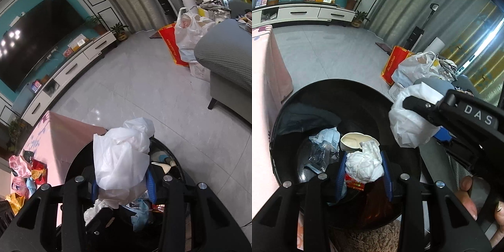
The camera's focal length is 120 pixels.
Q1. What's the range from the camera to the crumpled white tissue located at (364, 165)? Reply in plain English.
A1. The crumpled white tissue located at (364, 165) sits 102 millimeters from the camera.

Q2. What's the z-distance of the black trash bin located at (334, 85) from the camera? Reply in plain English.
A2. Seen from the camera, the black trash bin located at (334, 85) lies at a depth of 173 millimeters.

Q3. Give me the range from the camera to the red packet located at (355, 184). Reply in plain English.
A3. The camera sees the red packet located at (355, 184) at a depth of 241 millimeters.

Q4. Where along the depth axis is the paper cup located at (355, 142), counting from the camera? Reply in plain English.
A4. The depth of the paper cup located at (355, 142) is 223 millimeters.

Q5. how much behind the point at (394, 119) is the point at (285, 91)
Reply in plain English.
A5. The depth of the point at (285, 91) exceeds that of the point at (394, 119) by 322 millimeters.

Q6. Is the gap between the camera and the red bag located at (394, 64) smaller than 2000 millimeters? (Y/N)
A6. Y.

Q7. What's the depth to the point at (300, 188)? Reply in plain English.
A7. In camera coordinates, the point at (300, 188) has a depth of 62 millimeters.

